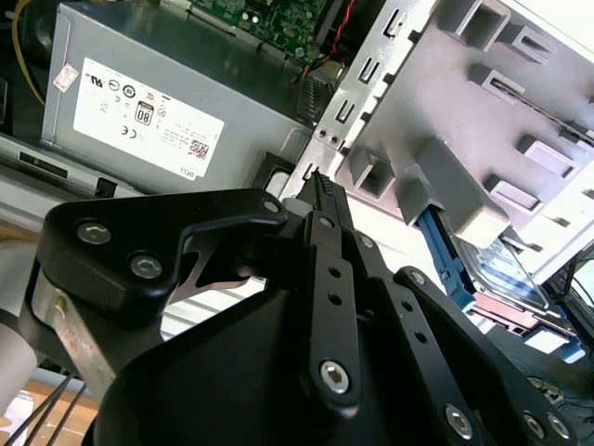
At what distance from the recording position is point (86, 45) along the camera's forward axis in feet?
0.60

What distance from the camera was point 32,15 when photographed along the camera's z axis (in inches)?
12.20

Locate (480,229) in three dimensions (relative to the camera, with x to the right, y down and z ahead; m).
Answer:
(0.124, 0.006, 0.246)

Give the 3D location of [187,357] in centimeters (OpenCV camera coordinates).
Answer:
(-1.9, 2.3, 6.3)

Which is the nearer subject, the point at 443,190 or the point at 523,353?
the point at 443,190

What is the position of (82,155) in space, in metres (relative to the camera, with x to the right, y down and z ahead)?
(-0.126, -0.038, 0.215)

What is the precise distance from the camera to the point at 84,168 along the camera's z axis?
0.21 m

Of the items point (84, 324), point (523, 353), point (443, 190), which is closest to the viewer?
point (84, 324)

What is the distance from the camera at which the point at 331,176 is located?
0.39 metres

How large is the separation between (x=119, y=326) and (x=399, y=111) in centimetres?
32.8

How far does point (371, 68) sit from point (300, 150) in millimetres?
58

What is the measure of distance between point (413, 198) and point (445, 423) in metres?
0.33

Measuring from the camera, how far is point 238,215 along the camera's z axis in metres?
0.10

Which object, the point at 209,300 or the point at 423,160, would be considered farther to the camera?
the point at 209,300

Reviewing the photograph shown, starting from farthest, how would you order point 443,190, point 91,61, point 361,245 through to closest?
1. point 443,190
2. point 91,61
3. point 361,245

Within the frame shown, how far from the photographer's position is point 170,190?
225 millimetres

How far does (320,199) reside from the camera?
136mm

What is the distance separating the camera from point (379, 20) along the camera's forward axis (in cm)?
16.0

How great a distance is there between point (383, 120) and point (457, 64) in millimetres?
77

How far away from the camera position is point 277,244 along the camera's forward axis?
11.0 centimetres

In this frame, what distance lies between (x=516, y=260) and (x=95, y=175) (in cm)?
35.6

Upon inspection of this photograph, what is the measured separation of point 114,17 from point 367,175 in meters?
0.25

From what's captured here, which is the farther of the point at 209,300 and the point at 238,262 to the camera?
the point at 209,300
